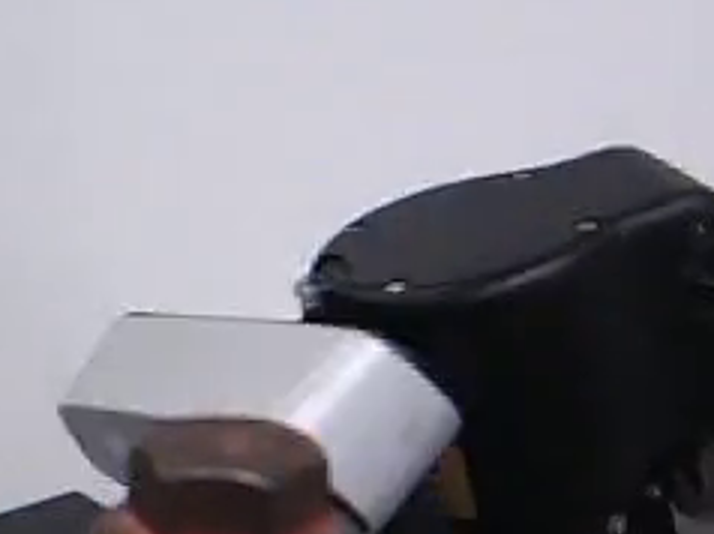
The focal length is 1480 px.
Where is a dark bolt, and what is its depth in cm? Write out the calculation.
Location: (211, 481)
Opposite edges: (130, 486), (325, 486)
Apparent size = 325 - 130 = 195 px
Real size: about 1.4 cm
Distance = focal length * real size / apparent size = 1480 * 1.4 / 195 = 10.6 cm
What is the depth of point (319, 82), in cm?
87.1
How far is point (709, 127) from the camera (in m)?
0.739
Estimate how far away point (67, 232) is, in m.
1.001
